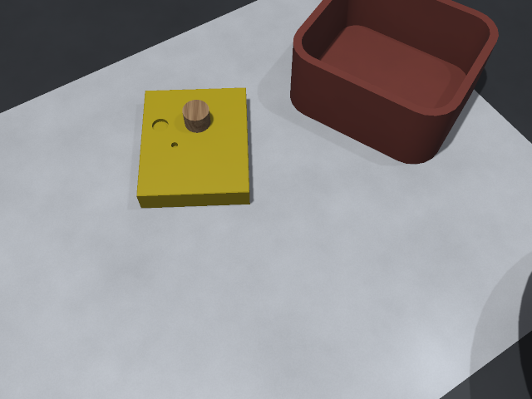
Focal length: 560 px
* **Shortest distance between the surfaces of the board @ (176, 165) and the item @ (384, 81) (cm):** 3.3
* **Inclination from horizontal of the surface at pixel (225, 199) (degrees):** 90
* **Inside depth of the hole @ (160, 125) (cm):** 0.3
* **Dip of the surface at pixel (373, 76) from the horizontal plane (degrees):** 0
